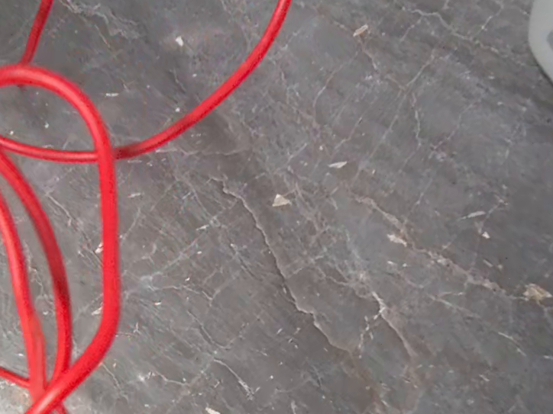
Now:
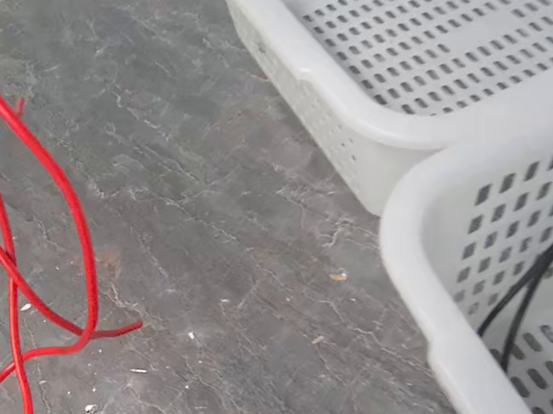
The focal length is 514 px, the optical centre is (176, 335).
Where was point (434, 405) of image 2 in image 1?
[527, 102]
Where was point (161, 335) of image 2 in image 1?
[137, 45]
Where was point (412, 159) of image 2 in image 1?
out of view
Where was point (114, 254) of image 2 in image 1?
out of view
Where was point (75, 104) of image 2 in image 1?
out of view
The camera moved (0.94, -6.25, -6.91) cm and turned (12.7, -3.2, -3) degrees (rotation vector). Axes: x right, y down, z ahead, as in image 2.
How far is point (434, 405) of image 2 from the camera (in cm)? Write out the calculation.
Match in image 1: (527, 102)
Lens distortion: small, but non-square pixels can throw off triangulation
Depth by eye: about 25.8 cm
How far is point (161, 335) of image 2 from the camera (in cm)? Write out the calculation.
Match in image 1: (137, 45)
Lens distortion: small, but non-square pixels can throw off triangulation
Depth by eye: about 29.9 cm
